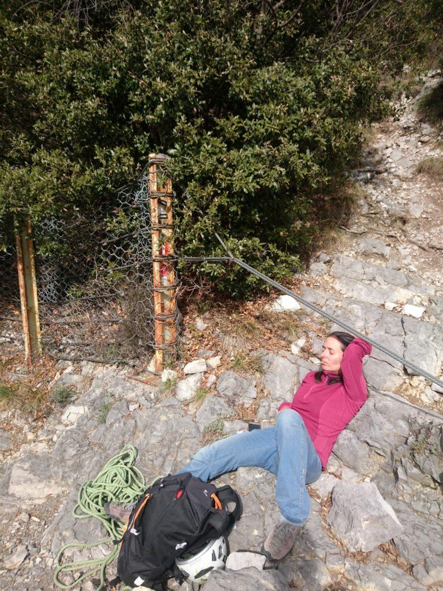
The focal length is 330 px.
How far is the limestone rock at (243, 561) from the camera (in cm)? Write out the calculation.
Edge pixels: (226, 561), (265, 561)
Physical span ~ 25.2 cm
Span in the image = 265 - 226 = 39 px
Depth = focal length * physical span / span in the image = 330 * 25.2 / 39 = 213.2 cm
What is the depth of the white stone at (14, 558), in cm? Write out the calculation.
Edge pixels: (3, 568), (26, 547)
Physical span ~ 22.8 cm
Span in the image = sqrt((26 - 3)**2 + (568 - 547)**2) = 31 px
Depth = focal length * physical span / span in the image = 330 * 22.8 / 31 = 242.7 cm
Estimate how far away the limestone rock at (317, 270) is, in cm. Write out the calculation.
Edge pixels: (309, 269), (327, 269)
Physical span ~ 23.9 cm
Span in the image = 327 - 309 = 18 px
Depth = focal length * physical span / span in the image = 330 * 23.9 / 18 = 438.2 cm
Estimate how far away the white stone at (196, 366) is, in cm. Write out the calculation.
Edge pixels: (183, 370), (207, 366)
Physical span ~ 24.8 cm
Span in the image = sqrt((207 - 183)**2 + (370 - 366)**2) = 24 px
Depth = focal length * physical span / span in the image = 330 * 24.8 / 24 = 341.0 cm
